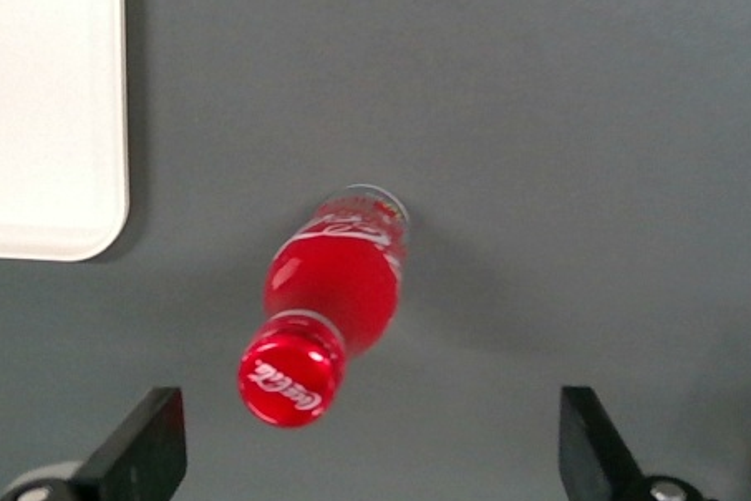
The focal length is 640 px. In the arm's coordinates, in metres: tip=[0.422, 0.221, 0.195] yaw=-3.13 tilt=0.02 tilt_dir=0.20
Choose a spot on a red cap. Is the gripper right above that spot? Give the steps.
Red cap: pixel (292, 362)
Spot straight below the gripper: (388, 278)
Gap right in the picture ≈ -0.024 m
Gap up in the picture ≈ -0.004 m
Picture right, in the arm's axes = (cos(yaw), sin(yaw)) = (cos(-3.13), sin(-3.13)) = (-1.000, -0.012)
Picture up, in the arm's axes = (-sin(yaw), cos(yaw)) = (0.012, -1.000)
Move = gap right × picture right + gap up × picture up = -0.024 × (-1.000, -0.012) + (-0.004) × (0.012, -1.000) = (0.024, 0.004) m
Goal = tip + move = (0.422, 0.221) + (0.024, 0.004) = (0.446, 0.225) m
Length of the move = √(0.024² + 0.004²) = 0.024 m
Lined up (within 0.02 m)? 0.024 ≥ 0.02, so no
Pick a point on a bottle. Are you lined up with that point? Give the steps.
Bottle: pixel (334, 279)
Spot straight below the gripper: (388, 278)
Gap right in the picture ≈ -0.019 m
Gap up in the picture ≈ 0.006 m
Picture right, in the arm's axes = (cos(yaw), sin(yaw)) = (cos(-3.13), sin(-3.13)) = (-1.000, -0.012)
Picture up, in the arm's axes = (-sin(yaw), cos(yaw)) = (0.012, -1.000)
Move = gap right × picture right + gap up × picture up = -0.019 × (-1.000, -0.012) + 0.006 × (0.012, -1.000) = (0.019, -0.006) m
Goal = tip + move = (0.422, 0.221) + (0.019, -0.006) = (0.441, 0.215) m
Length of the move = √(0.019² + (-0.006)²) = 0.01992 m
Lined up (within 0.02 m)? 0.01992 < 0.02, so yes
